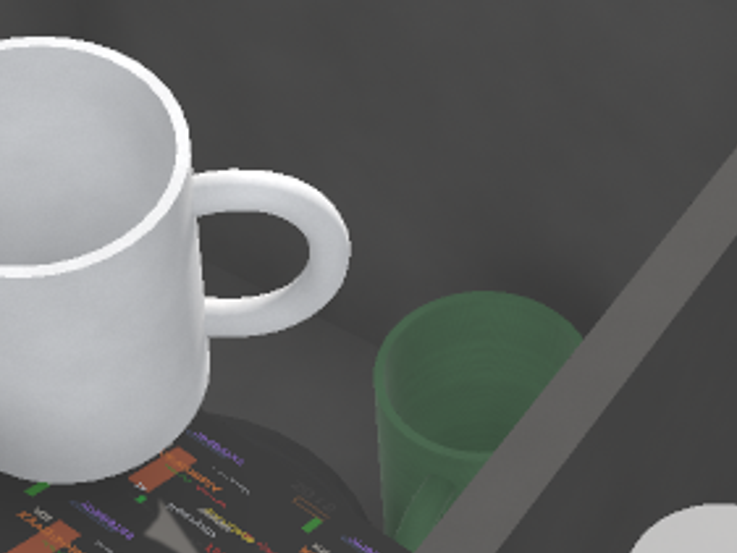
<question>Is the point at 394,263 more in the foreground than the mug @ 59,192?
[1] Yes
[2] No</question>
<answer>2</answer>
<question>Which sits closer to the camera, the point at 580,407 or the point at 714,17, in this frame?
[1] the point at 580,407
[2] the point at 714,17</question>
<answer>1</answer>
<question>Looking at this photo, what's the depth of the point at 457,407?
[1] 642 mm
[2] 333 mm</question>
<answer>1</answer>
